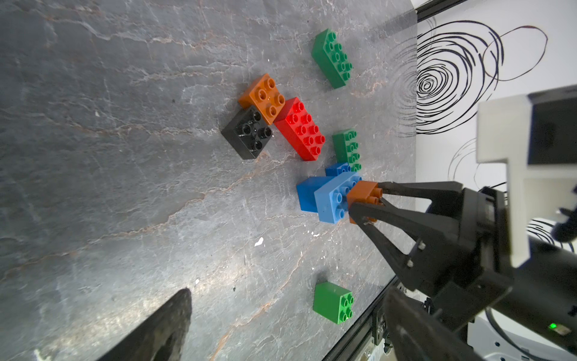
Shift needed to aim at the orange brick at [261, 95], excluding any forward motion? (in metres) 0.022 to the left, 0.071 up
the 3d offset from hand to the black square at [247, 132] in hand frame
(in metres) 0.033 to the left, 0.047 up, 0.106 forward
Compute the distance from the fingertips to the blue brick at [307, 198]. (in metres) Number only. 0.148
if the hand moves 0.071 m straight ahead, does it still fall short of the orange brick at [261, 95] Yes.
